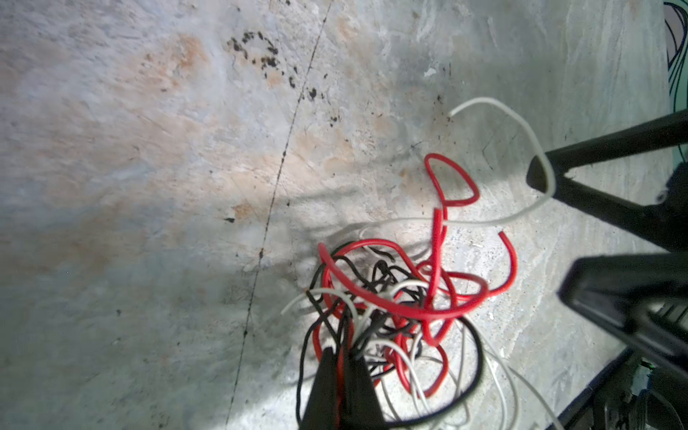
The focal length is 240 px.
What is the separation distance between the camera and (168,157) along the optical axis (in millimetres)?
94

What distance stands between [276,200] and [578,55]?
339 millimetres

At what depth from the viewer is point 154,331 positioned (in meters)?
0.092

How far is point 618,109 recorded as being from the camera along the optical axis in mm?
292

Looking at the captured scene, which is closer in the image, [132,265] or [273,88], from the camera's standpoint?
[132,265]

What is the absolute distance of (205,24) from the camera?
0.328ft

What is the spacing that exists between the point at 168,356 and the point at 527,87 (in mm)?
296

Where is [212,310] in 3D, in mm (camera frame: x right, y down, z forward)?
(-53, 35, 101)

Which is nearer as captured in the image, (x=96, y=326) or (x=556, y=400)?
(x=96, y=326)

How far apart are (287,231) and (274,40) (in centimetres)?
8.4

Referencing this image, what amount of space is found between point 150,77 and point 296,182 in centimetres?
6.6

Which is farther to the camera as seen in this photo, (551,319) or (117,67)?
(551,319)

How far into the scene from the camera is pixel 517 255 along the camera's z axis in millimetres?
199

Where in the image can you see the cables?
[391,305]

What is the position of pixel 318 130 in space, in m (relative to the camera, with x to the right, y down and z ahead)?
(-0.010, -0.043, 0.122)

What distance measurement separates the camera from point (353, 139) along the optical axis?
0.131 metres

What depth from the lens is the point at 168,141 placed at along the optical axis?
94mm

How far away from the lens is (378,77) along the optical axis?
5.43 inches
